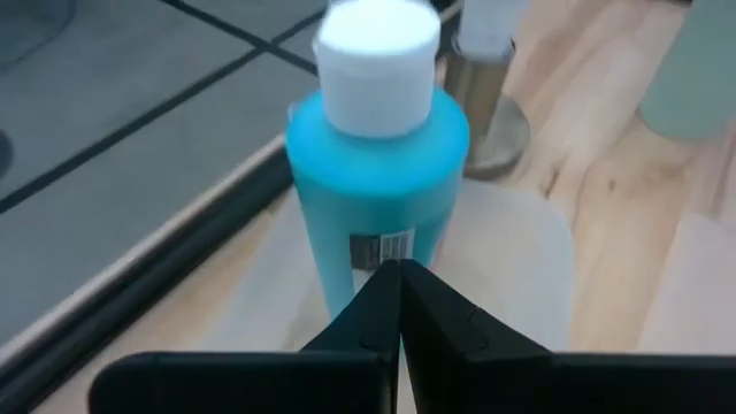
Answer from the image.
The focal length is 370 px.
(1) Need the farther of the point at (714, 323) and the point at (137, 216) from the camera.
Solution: the point at (137, 216)
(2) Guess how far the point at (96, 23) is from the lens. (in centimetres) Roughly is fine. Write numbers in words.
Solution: two hundred thirteen centimetres
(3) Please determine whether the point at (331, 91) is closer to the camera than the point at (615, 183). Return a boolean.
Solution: true
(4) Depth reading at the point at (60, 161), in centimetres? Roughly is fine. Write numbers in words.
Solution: one hundred forty-nine centimetres
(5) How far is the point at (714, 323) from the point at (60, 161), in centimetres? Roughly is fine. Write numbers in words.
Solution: one hundred ninety-five centimetres
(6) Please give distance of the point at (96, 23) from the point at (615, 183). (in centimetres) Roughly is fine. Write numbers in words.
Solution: two hundred seventy-eight centimetres
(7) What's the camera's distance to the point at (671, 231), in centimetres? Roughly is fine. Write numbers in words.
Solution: twenty-four centimetres
